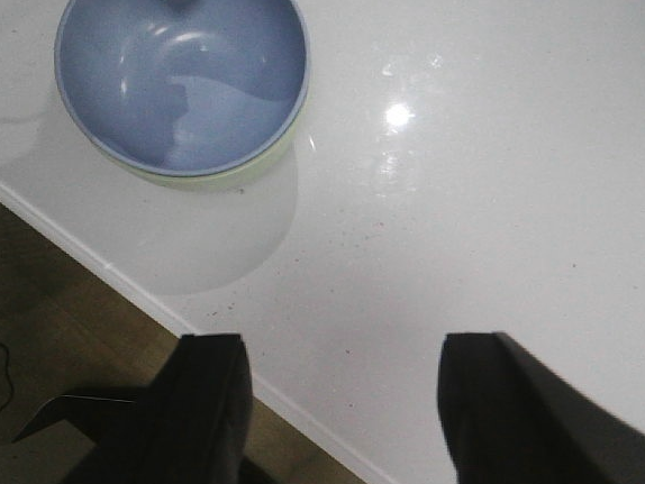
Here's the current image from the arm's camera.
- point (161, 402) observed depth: 9.0 cm
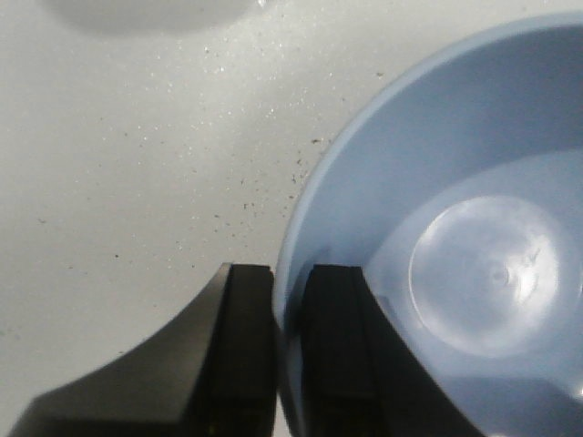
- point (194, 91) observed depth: 16.4 cm
